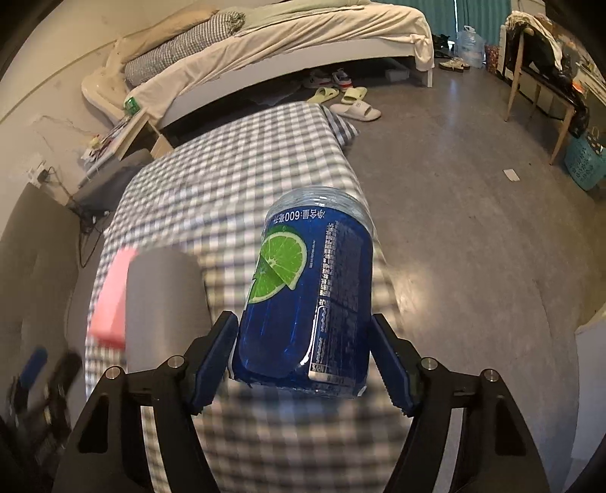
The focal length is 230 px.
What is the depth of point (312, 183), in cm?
22.2
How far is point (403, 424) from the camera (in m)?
0.11
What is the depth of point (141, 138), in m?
1.00
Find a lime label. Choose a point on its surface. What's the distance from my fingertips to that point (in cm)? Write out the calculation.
Where the fingertips would meet: at (304, 319), depth ~ 12.9 cm
Lime label: at (311, 296), depth ~ 9.6 cm
Ahead = object depth - fingertip depth = 9.6 - 12.9 = -3.3 cm
Right of the fingertips ~ 0.2 cm
Down from the fingertips ~ -1.9 cm
Straight-line distance = sqrt(ahead**2 + right**2 + down**2) = sqrt((-3.3)**2 + 0.2**2 + (-1.9)**2) = 3.8 cm
